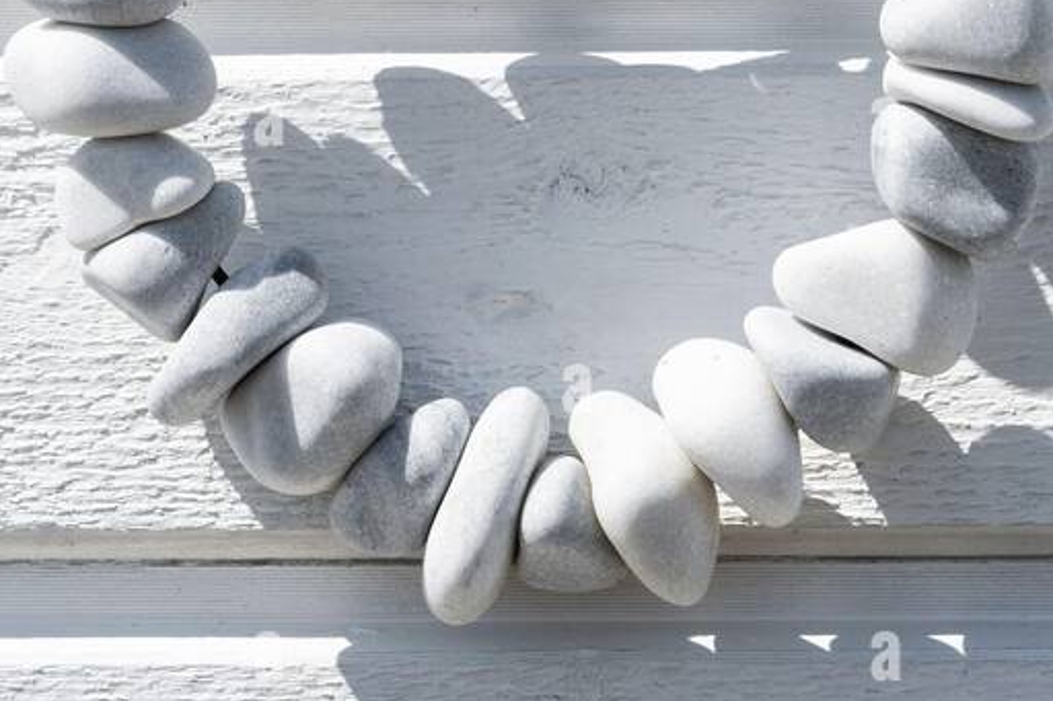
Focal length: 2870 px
the flat stone at column 484, row 508 actual length:
6 cm
the flat stone at column 484, row 508 range from camera:
67 cm
